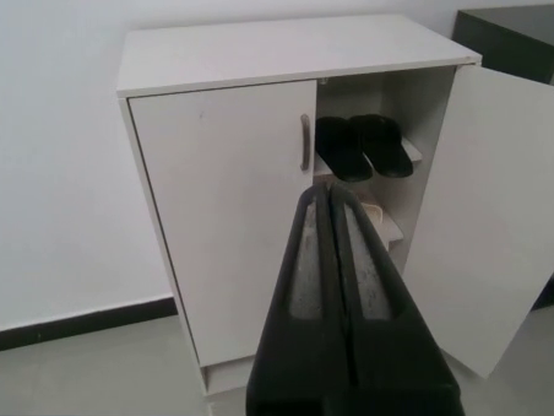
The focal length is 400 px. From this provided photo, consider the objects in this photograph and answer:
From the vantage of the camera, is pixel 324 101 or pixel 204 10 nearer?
pixel 204 10

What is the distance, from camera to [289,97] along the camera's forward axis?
502 mm

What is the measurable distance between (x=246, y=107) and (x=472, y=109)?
327 mm

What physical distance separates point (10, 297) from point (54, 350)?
0.18 meters

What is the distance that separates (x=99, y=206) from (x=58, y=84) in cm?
25.6

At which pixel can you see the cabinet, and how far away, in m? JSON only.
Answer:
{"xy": [271, 43], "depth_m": 0.577}

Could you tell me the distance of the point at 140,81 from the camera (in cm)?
46.0

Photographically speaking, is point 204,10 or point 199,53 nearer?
point 199,53

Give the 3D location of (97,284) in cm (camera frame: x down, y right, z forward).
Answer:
(18.1, -42.5, 97.1)

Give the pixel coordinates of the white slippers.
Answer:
[371, 214]

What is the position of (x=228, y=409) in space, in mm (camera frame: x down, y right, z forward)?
(448, -107, 893)

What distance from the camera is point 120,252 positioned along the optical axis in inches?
36.49

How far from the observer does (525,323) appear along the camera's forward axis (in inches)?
40.99

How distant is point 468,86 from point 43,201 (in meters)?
0.79

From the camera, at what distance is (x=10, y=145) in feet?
2.39

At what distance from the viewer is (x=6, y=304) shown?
37.17 inches

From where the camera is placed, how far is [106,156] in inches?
30.68

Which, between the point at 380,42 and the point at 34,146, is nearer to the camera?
the point at 380,42

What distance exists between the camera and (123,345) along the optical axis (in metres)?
1.01
